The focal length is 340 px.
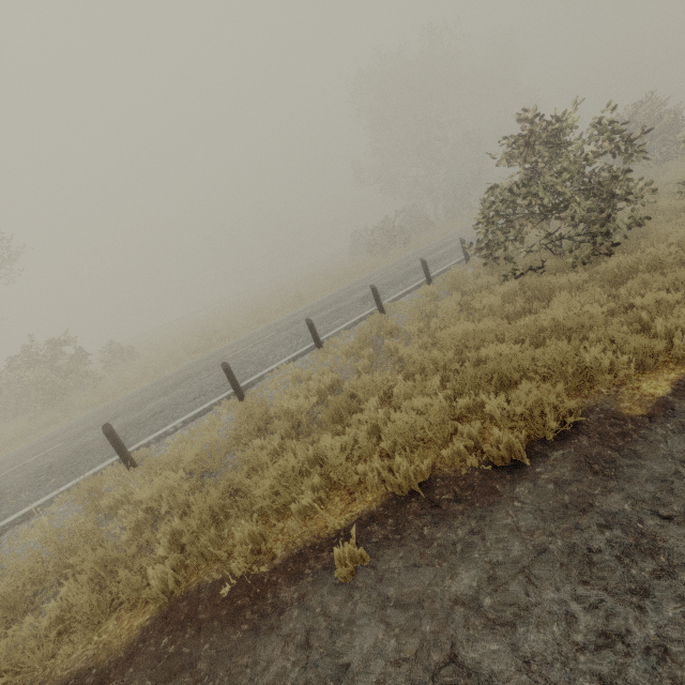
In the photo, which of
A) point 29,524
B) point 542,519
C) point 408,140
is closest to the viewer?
point 542,519

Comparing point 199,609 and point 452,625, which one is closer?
point 452,625

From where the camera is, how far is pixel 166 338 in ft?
95.4

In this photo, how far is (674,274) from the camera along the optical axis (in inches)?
209

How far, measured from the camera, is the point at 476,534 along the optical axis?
3256 millimetres

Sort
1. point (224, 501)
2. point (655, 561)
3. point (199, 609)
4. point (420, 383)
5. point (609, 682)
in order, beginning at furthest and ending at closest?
point (420, 383), point (224, 501), point (199, 609), point (655, 561), point (609, 682)

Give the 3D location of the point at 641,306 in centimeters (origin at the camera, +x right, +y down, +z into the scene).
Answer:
(459, -55, 525)

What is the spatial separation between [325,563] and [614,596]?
7.98 ft

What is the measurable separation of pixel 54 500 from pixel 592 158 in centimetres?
1279

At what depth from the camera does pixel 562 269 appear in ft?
25.6

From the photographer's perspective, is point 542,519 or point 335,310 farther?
point 335,310

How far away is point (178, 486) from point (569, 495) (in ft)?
15.6

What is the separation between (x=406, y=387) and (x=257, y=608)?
3.44m

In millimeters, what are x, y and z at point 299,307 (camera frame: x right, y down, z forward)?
(-2403, -1928, 18984)

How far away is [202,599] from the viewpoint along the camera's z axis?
3666mm

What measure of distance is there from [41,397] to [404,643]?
20592 millimetres

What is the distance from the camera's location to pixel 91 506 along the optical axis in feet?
18.8

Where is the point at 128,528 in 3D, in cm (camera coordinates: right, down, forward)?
(-294, 256, 472)

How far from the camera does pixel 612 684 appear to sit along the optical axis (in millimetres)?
2096

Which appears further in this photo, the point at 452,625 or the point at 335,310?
the point at 335,310

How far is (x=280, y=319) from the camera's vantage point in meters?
16.7
